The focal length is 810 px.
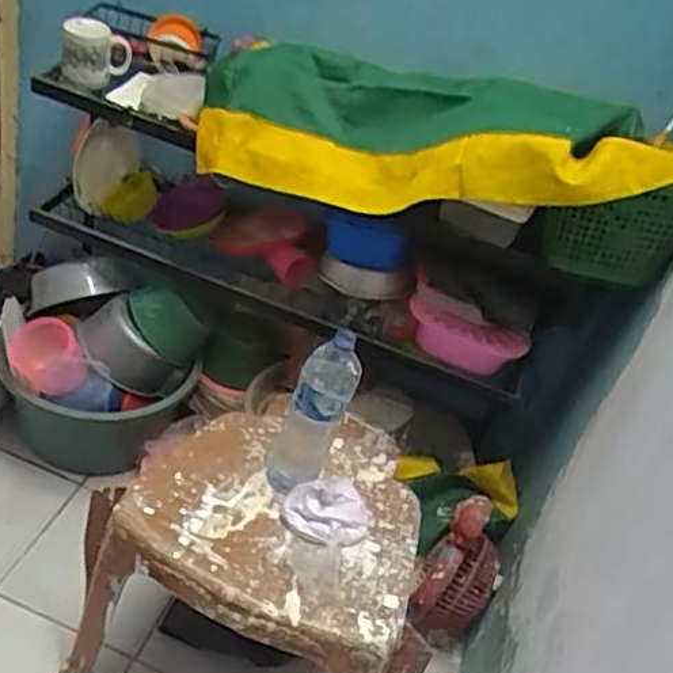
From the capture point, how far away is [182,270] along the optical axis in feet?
5.60

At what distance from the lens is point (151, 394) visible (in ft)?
5.63

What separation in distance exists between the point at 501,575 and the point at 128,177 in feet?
3.83

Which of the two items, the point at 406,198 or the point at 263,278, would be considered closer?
the point at 406,198

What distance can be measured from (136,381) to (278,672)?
65.9cm

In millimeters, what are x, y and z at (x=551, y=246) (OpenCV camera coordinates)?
(380, -160, 1451)

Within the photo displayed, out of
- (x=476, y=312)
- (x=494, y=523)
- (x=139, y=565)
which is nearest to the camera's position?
(x=139, y=565)

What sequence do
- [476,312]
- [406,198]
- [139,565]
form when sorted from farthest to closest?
[476,312]
[406,198]
[139,565]

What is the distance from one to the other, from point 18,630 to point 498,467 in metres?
1.03

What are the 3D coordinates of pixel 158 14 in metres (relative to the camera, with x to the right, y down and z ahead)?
(-0.360, -0.650, 1.626)

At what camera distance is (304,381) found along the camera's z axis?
1.26m

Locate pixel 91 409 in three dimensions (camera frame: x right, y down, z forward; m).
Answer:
(-0.520, 0.154, 1.691)

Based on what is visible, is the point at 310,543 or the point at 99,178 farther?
the point at 99,178

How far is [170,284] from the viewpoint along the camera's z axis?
1.74m

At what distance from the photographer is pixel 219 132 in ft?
4.59

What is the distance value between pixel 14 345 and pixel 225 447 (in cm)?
53.7

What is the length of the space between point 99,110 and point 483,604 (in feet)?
3.96

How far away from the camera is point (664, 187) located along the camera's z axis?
4.193ft

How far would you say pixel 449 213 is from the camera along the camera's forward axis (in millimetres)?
1450

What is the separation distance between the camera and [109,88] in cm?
149.9

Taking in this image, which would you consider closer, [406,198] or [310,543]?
[310,543]

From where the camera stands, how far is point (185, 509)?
124.9 centimetres

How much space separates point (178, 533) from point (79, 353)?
0.57 m
